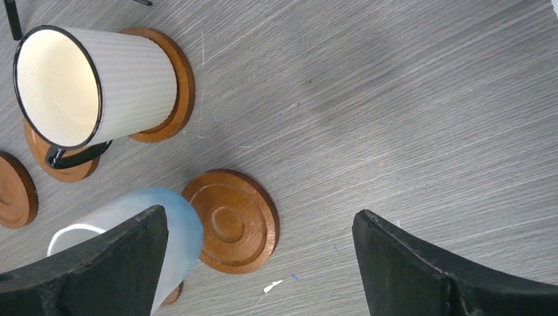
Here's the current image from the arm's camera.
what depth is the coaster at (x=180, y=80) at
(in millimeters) The depth is 318 millimeters.
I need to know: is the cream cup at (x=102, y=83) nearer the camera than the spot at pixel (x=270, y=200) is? Yes
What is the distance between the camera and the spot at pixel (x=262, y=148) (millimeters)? Roughly 320 millimeters.
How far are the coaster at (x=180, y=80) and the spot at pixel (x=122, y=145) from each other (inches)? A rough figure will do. The distance is about 5 inches.
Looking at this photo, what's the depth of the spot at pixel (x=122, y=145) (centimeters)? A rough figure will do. About 38 centimeters from the camera.
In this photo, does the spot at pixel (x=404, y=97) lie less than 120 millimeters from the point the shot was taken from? No
